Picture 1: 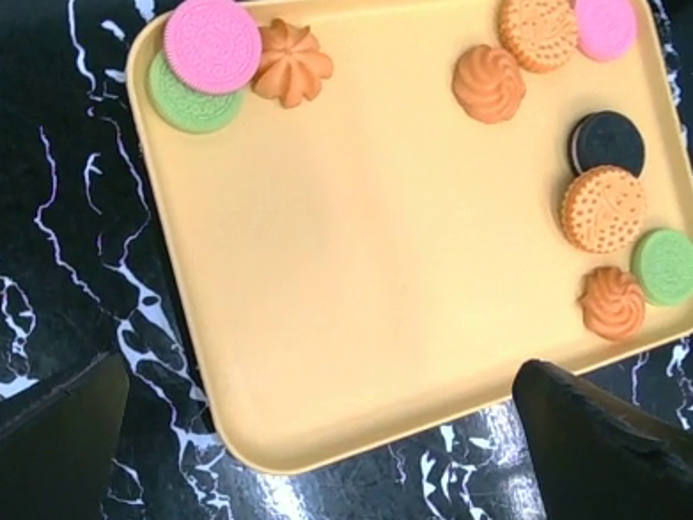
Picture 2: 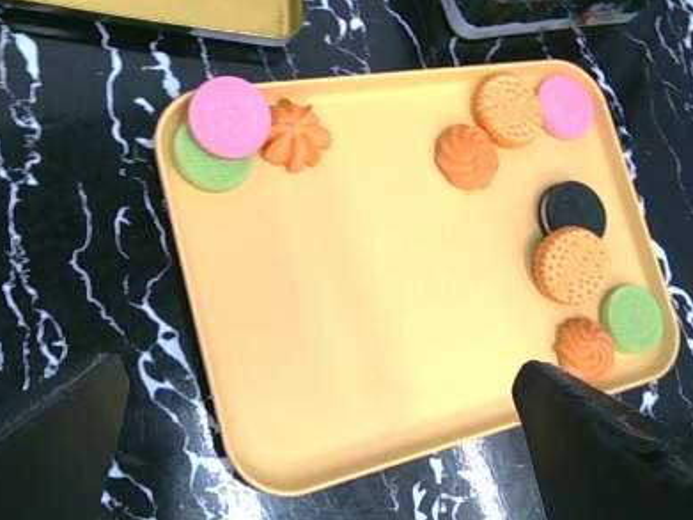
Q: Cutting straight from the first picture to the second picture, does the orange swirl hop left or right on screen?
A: Right
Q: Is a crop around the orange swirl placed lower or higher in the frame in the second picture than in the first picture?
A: Lower
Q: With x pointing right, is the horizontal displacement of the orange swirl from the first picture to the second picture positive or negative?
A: Positive
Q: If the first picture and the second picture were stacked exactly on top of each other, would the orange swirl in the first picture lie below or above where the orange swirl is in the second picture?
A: Above
